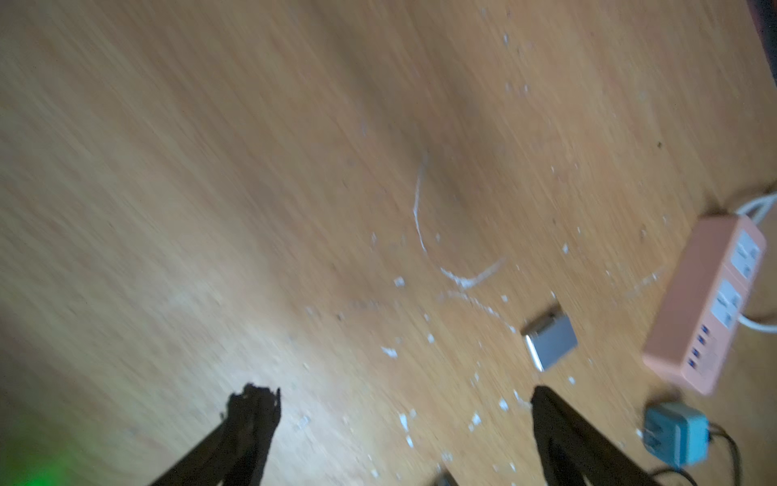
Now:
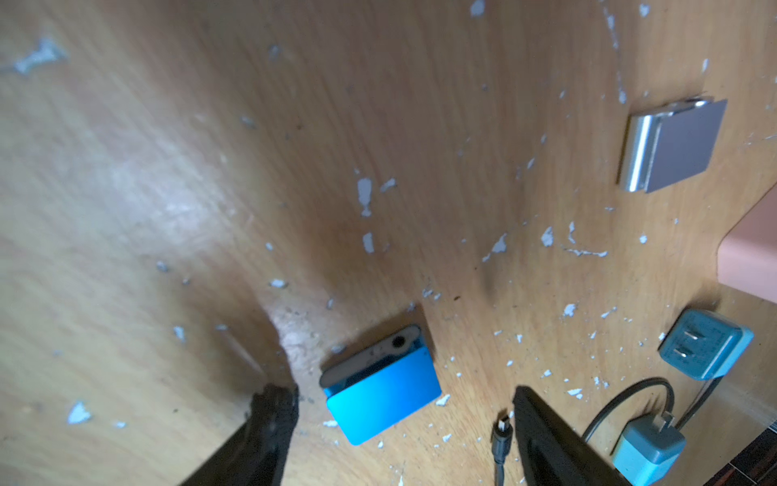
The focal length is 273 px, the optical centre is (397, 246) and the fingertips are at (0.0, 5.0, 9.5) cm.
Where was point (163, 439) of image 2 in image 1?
out of view
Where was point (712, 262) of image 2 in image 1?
[645, 369]
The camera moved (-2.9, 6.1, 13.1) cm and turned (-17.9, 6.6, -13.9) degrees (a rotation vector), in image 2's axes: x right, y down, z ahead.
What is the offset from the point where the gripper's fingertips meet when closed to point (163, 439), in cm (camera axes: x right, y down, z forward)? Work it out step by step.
In image 1: out of view, so can't triangulate
Estimated depth: about 9.0 cm
Right of the camera: about -7.8 cm
Down from the camera: about 6.0 cm
Offset = (right, down, depth) - fingertips = (-7.8, 6.0, 9.0) - (0.0, 5.0, 9.5) = (-7.8, 1.0, -0.5) cm
Between the fingers? no
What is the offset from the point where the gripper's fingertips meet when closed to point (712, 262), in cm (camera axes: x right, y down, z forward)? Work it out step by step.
In image 1: (645, 369)
Lens distortion: small
Without the rotation = (645, 369) rotated by (17.9, -6.6, 13.9) degrees = (552, 313)
Disparity in x = 552 - 712 = -160 px
Pixels from centre = 552 - 397 = 155 px
Depth = (focal length * move right - pixels from centre * move ahead) / disparity = (273 * (-2.9) - 155 * 13.1) / (-160) = (-791.7 - 2030.5) / (-160) = -2822.2 / (-160) = 17.6 cm
Right of the camera: about 20.4 cm
Down from the camera: about 0.9 cm
Offset = (right, down, depth) - fingertips = (20.4, 0.9, 17.6) - (0.0, 5.0, 9.5) = (20.4, -4.1, 8.1) cm
Between the fingers? no
